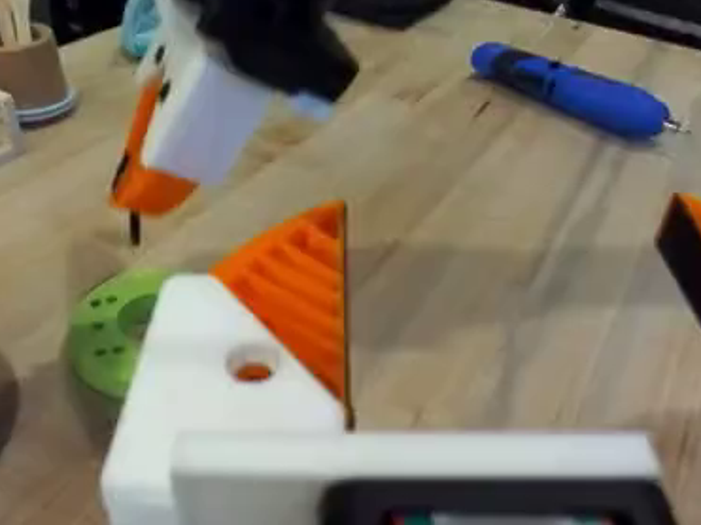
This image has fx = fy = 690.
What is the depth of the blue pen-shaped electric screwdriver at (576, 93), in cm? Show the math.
Physical size ≈ 4.3 cm
Opposite edges: (569, 113), (586, 71)
Apparent size = √((586 − 569)² + (113 − 71)²) = 45 px
Depth = focal length × physical size ÷ apparent size = 690 × 4.3 ÷ 45 = 65.9 cm
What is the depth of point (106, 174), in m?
0.53
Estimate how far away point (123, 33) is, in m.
0.69
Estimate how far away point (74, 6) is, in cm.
253.1
